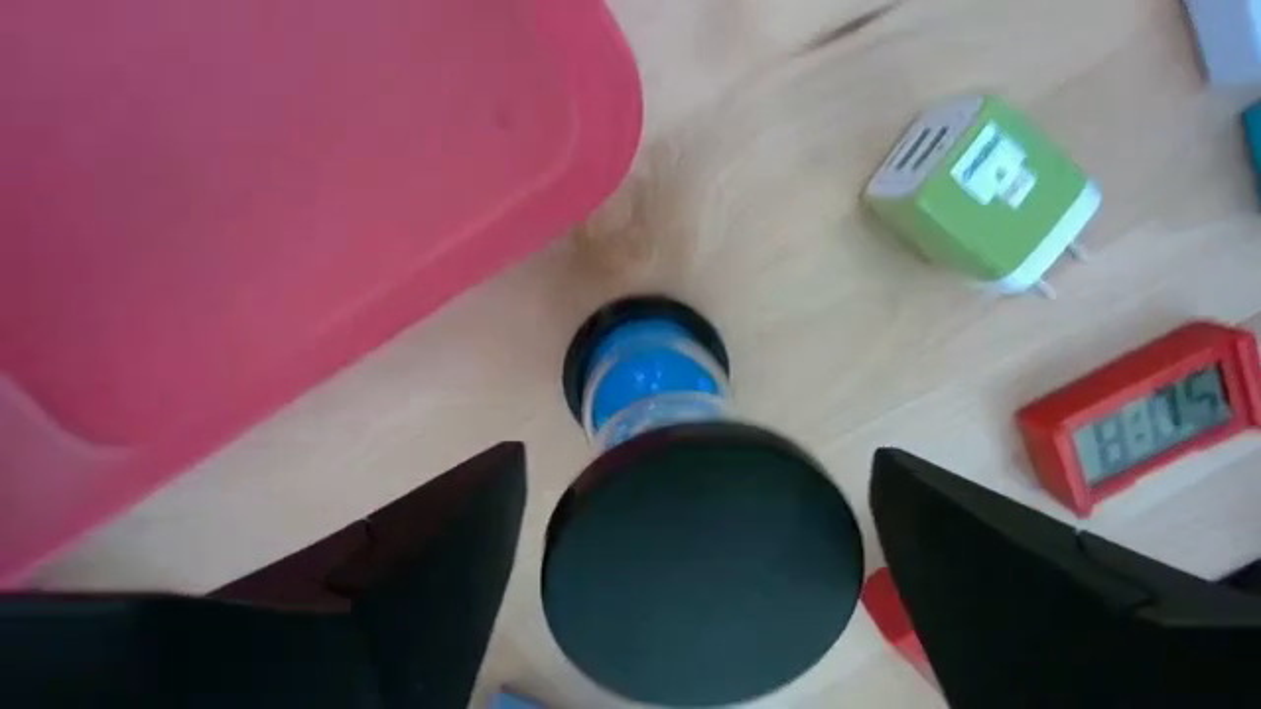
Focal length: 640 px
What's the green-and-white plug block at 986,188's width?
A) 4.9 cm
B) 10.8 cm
A)
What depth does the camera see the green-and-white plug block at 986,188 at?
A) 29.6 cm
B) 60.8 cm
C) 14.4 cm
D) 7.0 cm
C)
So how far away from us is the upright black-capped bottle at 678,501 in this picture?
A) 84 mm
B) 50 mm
A)
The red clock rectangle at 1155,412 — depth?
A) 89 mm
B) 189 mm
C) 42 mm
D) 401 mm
B)
